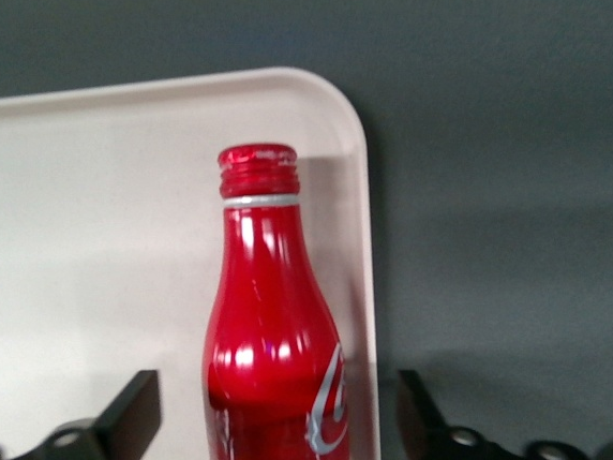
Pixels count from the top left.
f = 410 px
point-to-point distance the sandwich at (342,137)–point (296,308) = No sandwich visible.
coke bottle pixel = (272,345)
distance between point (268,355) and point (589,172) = 0.144 m.
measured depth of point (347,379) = 0.178 m.
